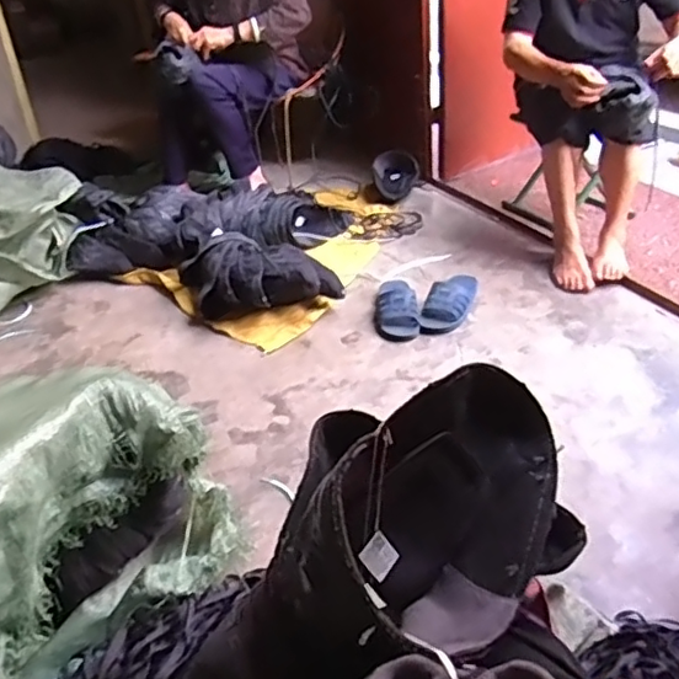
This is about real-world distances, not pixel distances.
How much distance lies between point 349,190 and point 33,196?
1.03m

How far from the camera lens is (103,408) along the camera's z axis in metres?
1.00

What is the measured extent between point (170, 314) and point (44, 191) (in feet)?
2.13

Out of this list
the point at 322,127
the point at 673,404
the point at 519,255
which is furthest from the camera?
the point at 322,127

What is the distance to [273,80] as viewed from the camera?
91.88 inches

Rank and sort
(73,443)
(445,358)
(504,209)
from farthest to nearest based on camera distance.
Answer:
1. (504,209)
2. (445,358)
3. (73,443)

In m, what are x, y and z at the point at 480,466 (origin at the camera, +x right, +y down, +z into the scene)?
(0.112, 0.101, 0.558)

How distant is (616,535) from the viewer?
109.9 centimetres

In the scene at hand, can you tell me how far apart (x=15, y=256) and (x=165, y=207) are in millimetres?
451

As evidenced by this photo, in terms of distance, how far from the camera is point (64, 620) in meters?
1.01

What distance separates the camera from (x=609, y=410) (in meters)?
1.35

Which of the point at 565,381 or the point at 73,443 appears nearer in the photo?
the point at 73,443

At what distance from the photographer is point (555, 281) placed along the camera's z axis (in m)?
1.78

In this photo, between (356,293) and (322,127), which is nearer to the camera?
(356,293)

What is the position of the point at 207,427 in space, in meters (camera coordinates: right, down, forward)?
(-0.272, 0.180, 1.420)

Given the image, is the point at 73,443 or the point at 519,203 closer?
the point at 73,443

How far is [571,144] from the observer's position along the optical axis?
1738 mm

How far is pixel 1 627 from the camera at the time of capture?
0.87 m

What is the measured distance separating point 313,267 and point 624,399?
2.499 feet

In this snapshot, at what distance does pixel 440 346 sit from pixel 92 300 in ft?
3.25

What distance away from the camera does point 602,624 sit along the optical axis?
977mm

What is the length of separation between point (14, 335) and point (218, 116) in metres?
0.96

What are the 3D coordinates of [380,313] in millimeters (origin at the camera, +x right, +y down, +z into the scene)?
(99, -65, 1673)
